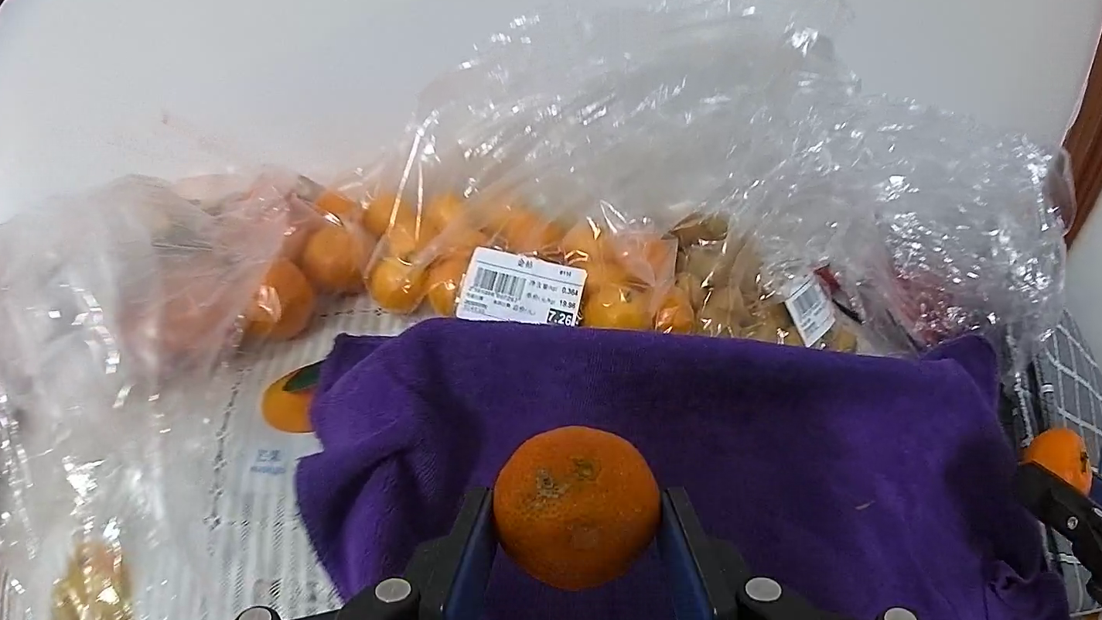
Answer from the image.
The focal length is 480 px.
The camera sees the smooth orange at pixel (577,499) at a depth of 0.102 m.
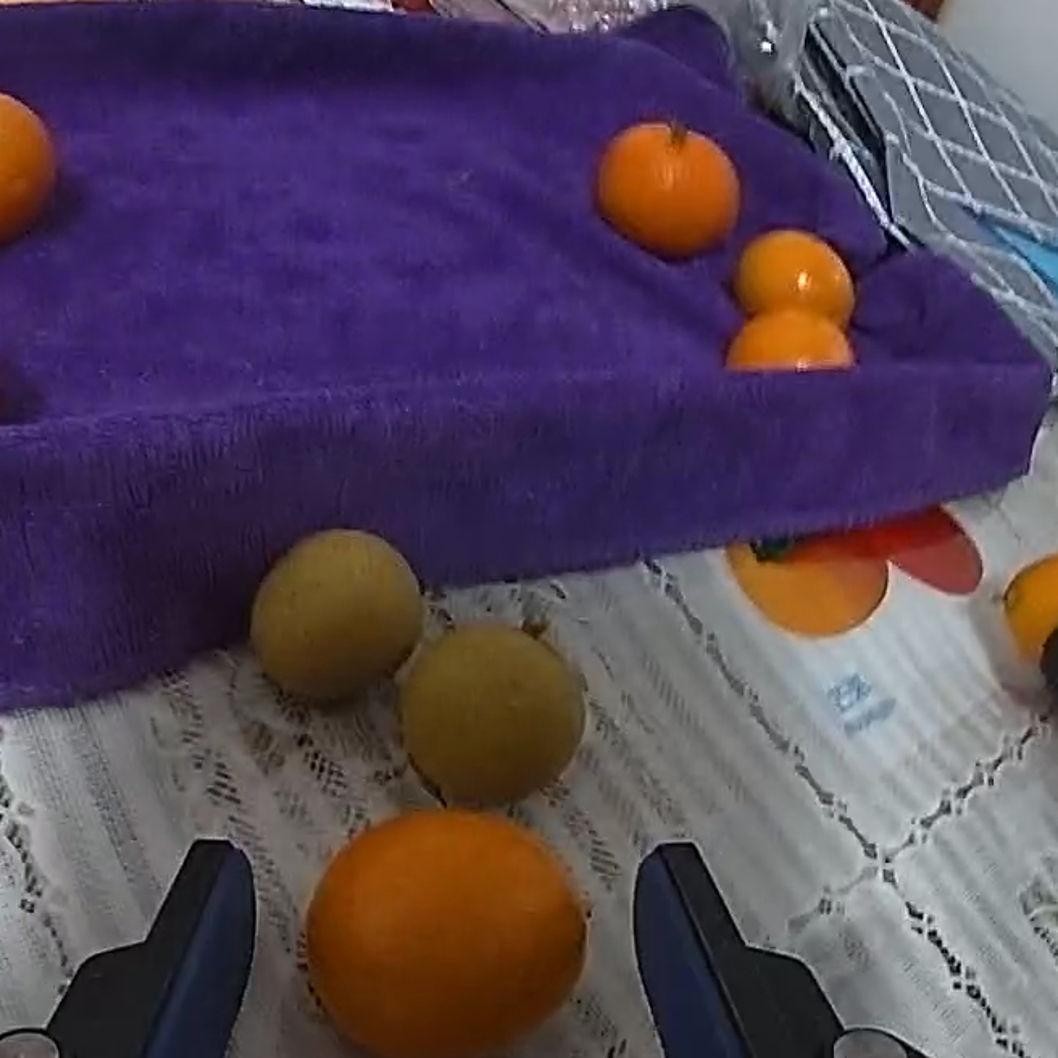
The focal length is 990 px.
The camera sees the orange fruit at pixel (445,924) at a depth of 0.106 m.
